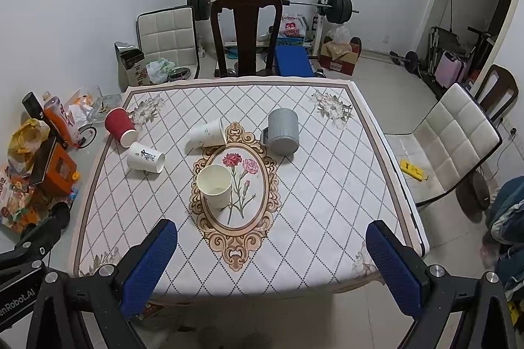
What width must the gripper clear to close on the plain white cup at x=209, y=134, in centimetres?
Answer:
5.8 centimetres
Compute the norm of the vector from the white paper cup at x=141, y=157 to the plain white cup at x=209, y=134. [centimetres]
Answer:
18.5 centimetres
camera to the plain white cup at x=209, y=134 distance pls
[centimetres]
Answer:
56.3 centimetres
